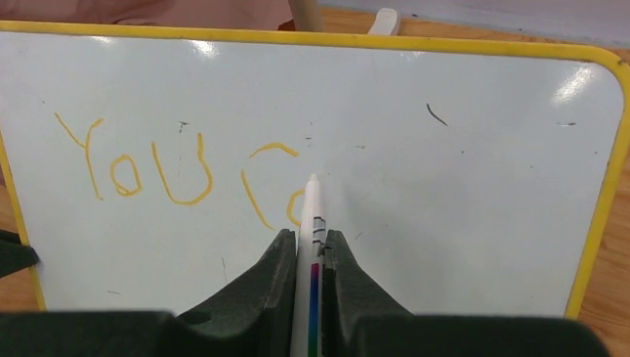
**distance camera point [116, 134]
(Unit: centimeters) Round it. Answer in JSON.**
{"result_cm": 25}

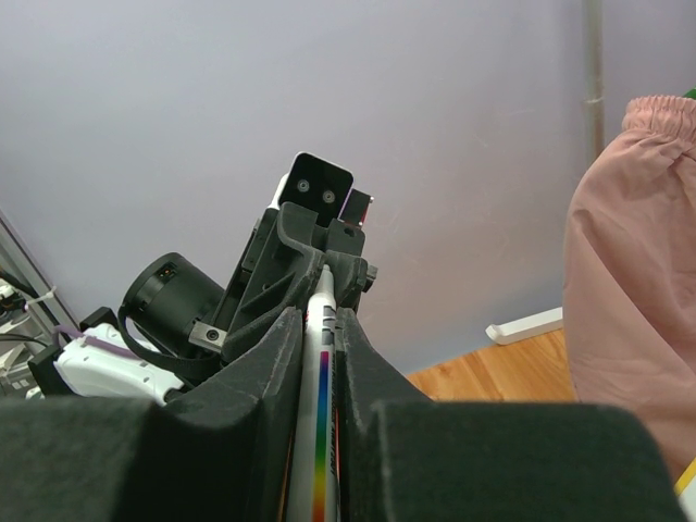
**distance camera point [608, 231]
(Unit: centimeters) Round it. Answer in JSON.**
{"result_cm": 37}

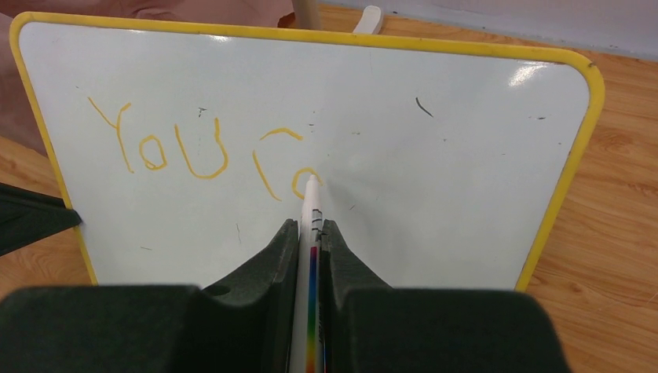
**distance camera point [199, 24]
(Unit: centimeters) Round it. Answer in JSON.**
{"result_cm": 19}

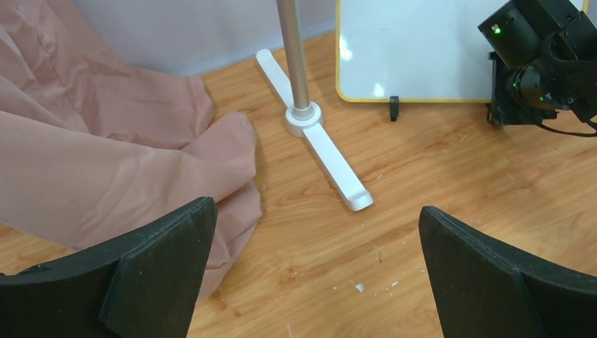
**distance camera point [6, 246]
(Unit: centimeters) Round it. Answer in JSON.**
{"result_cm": 50}

